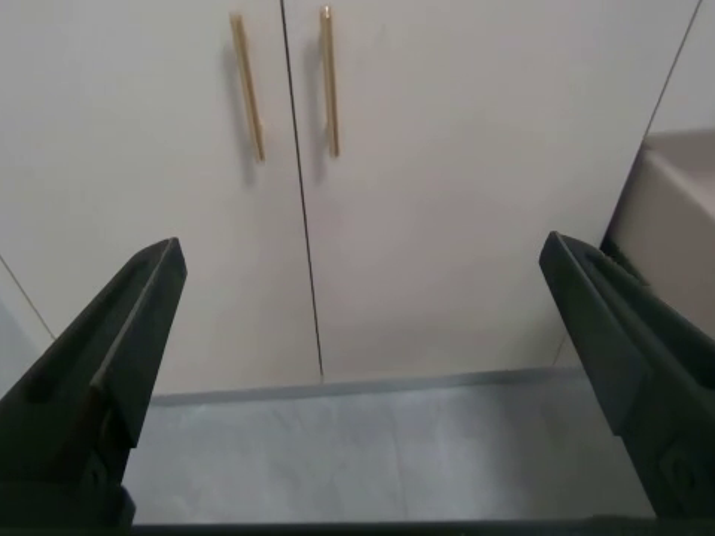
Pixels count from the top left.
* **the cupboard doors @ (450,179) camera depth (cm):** 59.4
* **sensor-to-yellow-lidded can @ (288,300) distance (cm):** No yellow-lidded can in this image
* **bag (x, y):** Not in view
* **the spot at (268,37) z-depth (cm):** 46.1
